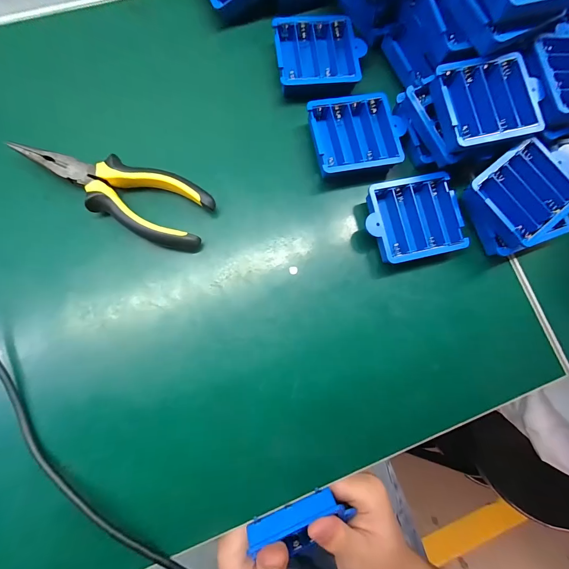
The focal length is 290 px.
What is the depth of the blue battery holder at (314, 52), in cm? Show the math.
Edge pixels: (275, 50), (367, 50)
Physical size ~ 8.0 cm
Size in pixels = 367 - 275 = 92 px
Depth = focal length * physical size / size in pixels = 290 * 8.0 / 92 = 25.2 cm
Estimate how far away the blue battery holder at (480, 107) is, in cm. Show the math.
Edge pixels: (436, 115), (536, 93)
Physical size ~ 7.6 cm
Size in pixels = sqrt((536 - 436)**2 + (115 - 93)**2) = 102 px
Depth = focal length * physical size / size in pixels = 290 * 7.6 / 102 = 21.6 cm
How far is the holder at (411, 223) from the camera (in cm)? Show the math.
Edge pixels: (365, 228), (459, 207)
Physical size ~ 7.8 cm
Size in pixels = sqrt((459 - 365)**2 + (228 - 207)**2) = 96 px
Depth = focal length * physical size / size in pixels = 290 * 7.8 / 96 = 23.6 cm
